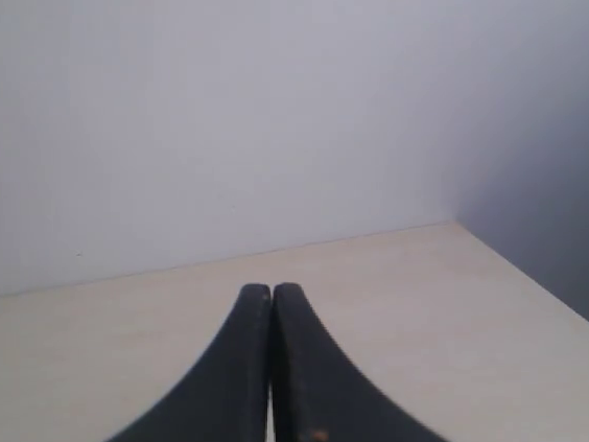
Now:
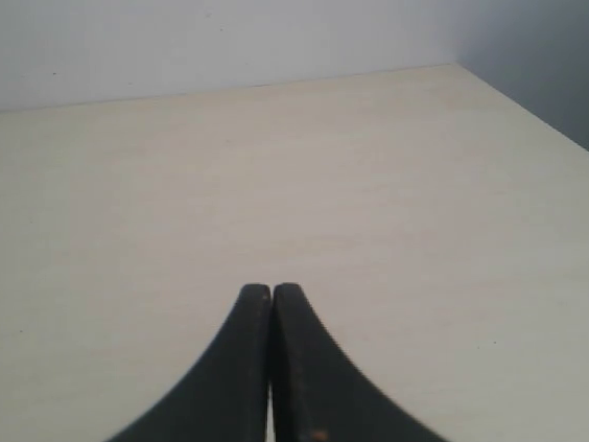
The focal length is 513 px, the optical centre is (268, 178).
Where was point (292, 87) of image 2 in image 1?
[304, 251]
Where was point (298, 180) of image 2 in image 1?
hidden
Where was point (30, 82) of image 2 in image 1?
[61, 264]
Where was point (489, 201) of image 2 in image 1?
[502, 385]
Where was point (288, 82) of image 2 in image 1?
[300, 246]
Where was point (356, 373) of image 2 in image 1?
on the gripper
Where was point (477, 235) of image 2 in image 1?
[494, 428]
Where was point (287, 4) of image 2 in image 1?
[295, 182]
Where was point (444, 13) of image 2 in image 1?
[439, 179]
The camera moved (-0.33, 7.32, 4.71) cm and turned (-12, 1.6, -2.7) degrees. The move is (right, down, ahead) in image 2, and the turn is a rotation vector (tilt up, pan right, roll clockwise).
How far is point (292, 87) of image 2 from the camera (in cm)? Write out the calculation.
In image 1: (304, 251)
Lens distortion: small
With the camera's turn undone = (304, 251) rotated by (12, -1.6, 2.7) degrees = (288, 144)
Parallax in y = 144 − 87 = 57 px
Pixels from centre = 144 − 178 = -34 px
Depth = (focal length × move down − pixels from centre × move ahead) ÷ parallax = (513 × 7.32 − (-34) × 4.71) ÷ 57 = (3755.16 − (-160.14)) ÷ 57 = 3915.3 ÷ 57 = 68.7 cm
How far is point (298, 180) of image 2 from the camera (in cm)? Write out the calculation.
In image 1: hidden, so can't triangulate
Depth by eye ≈ 49.3 cm
